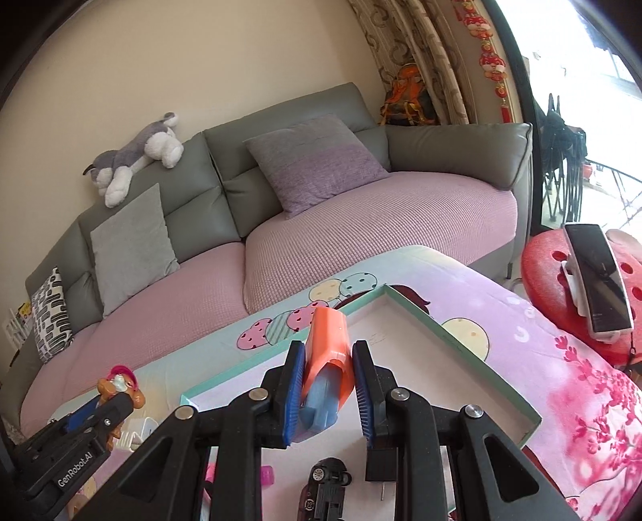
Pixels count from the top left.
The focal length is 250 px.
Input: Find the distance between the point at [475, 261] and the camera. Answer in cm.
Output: 56.2 cm
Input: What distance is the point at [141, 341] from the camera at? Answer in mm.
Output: 444 mm
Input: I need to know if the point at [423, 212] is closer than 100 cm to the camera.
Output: yes
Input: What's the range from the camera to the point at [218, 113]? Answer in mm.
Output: 931 mm
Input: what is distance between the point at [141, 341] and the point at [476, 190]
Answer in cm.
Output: 93.6 cm
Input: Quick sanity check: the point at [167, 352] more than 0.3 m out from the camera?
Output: yes
